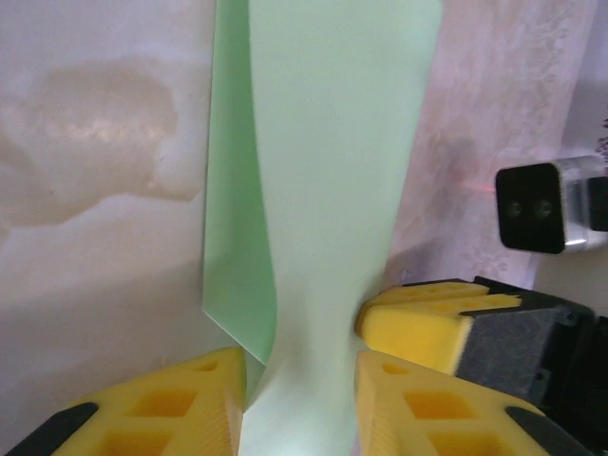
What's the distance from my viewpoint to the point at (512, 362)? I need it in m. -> 0.135 meters
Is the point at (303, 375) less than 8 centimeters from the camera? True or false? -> false
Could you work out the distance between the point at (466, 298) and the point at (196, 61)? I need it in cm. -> 13.8 centimeters
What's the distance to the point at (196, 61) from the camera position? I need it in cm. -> 7.8 centimeters
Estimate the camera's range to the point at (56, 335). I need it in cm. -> 7.0 centimeters
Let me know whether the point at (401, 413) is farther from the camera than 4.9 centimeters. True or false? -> true
